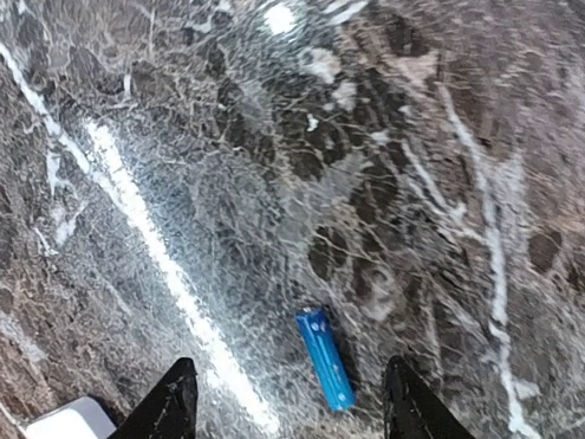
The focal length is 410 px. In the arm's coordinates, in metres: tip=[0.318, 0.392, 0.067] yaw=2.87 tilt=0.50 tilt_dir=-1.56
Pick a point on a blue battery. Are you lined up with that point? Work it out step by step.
Blue battery: pixel (313, 323)
Going straight down, the gripper lands at: (308, 320)
Gap right in the image ≈ 0.001 m
Gap up in the image ≈ -0.001 m
Image right, in the arm's axes = (cos(yaw), sin(yaw)) = (cos(2.87), sin(2.87)) = (-0.963, 0.268)
Image up, in the arm's axes = (-sin(yaw), cos(yaw)) = (-0.268, -0.963)
Move = gap right * image right + gap up * image up = 0.001 * (-0.963, 0.268) + (-0.001) * (-0.268, -0.963) = (-0.001, 0.001) m
Goal = tip + move = (0.318, 0.392) + (-0.001, 0.001) = (0.317, 0.393) m
Length of the move = sqrt((-0.001)^2 + 0.001^2) = 0.001 m
Lined up (within 0.02 m)? 0.001 < 0.02, so yes
